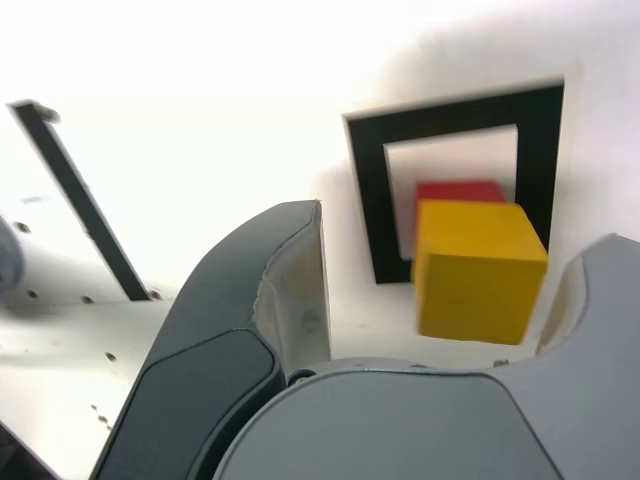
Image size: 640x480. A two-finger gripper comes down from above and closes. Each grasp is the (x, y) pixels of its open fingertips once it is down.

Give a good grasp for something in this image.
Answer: [[361, 244], [580, 264]]

